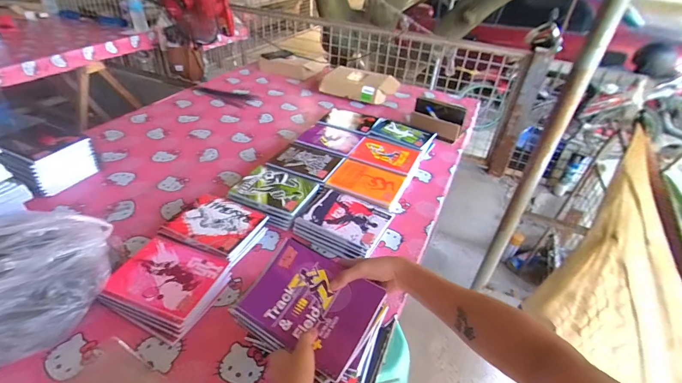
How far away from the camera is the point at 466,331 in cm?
45.2

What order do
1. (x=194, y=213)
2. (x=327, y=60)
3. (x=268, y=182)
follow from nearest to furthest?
(x=194, y=213)
(x=268, y=182)
(x=327, y=60)

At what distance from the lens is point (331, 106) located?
1528 mm

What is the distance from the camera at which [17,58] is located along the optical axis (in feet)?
6.13

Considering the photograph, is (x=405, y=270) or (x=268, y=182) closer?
(x=405, y=270)

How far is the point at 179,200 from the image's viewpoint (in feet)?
3.12

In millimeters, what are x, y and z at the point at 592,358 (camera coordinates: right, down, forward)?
(886, 589, 1185)

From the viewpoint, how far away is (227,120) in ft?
4.54

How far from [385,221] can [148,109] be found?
1.15 metres

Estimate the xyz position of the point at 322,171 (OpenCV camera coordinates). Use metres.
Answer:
(-0.056, -0.061, 1.029)

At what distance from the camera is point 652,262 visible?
3.087 ft

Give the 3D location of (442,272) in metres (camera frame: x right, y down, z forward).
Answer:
(0.618, 0.495, 2.055)

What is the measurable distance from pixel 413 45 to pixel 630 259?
1.32 metres

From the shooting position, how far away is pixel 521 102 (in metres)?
1.66

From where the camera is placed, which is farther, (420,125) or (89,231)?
(420,125)

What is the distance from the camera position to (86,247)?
632 mm

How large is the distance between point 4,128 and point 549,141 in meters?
2.85

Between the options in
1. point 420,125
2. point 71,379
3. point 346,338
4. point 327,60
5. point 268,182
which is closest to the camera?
point 346,338

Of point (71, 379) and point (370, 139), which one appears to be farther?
point (370, 139)

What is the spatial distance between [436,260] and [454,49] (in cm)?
120.3

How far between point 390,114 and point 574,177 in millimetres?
1171

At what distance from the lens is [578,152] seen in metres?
1.76

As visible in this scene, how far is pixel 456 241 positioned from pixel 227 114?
1.58 meters
